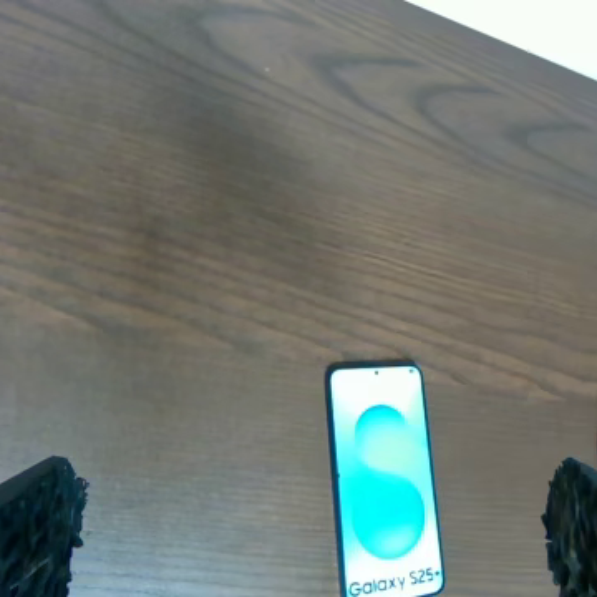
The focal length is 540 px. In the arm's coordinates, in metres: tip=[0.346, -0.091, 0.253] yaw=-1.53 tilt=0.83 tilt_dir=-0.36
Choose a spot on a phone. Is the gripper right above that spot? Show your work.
Phone: at (390, 556)
Spot straight below the gripper: (150, 466)
Error right in the image ~ 0.159 m
Error up in the image ~ -0.058 m
Image right, in the arm's axes = (cos(yaw), sin(yaw)) = (cos(-1.53), sin(-1.53)) = (0.041, -0.999)
Image up, in the arm's axes = (-sin(yaw), cos(yaw)) = (0.999, 0.041)
Move = error right * image right + error up * image up = 0.159 * (0.041, -0.999) + (-0.058) * (0.999, 0.041) = (-0.051, -0.161) m
New position = tip + move = (0.346, -0.091) + (-0.051, -0.161) = (0.295, -0.252) m
Distance to move = sqrt((-0.051)**2 + (-0.161)**2) = 0.169 m
Lined up (within 0.02 m)? 0.169 >= 0.02, so no
